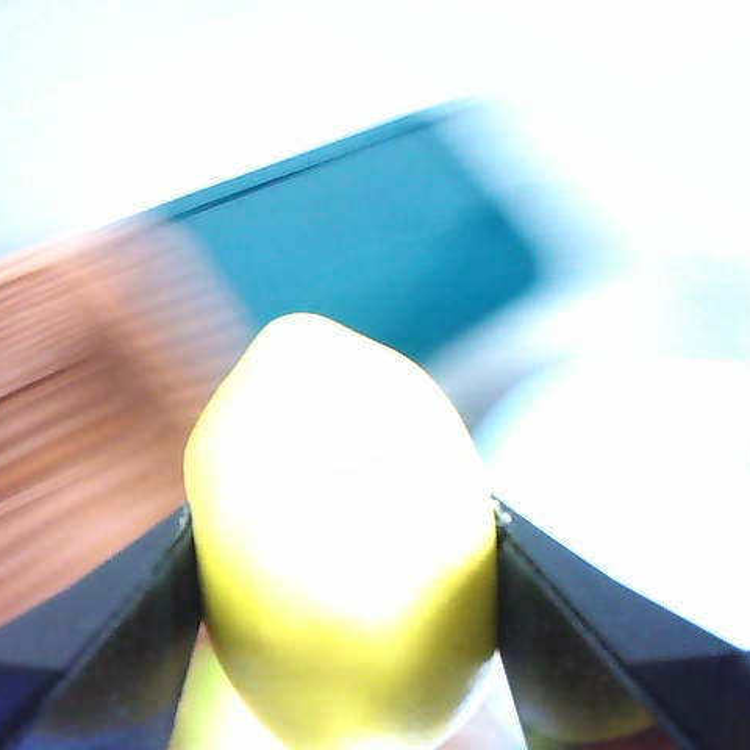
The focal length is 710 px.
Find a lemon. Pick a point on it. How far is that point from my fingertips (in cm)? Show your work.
Where the fingertips would meet: pixel (344, 519), depth ≈ 13.3 cm
Lemon: pixel (341, 539), depth ≈ 10.0 cm
Forward = object depth − fingertip depth = 10.0 − 13.3 = -3.3 cm
Right of the fingertips ≈ 0.0 cm
Down from the fingertips ≈ -0.4 cm
Total distance = √(forward² + right² + down²) = √((-3.3)² + 0.0² + (-0.4)²) = 3.3 cm
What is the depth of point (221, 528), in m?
0.106
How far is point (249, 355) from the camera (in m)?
0.125
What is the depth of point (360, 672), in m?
0.100
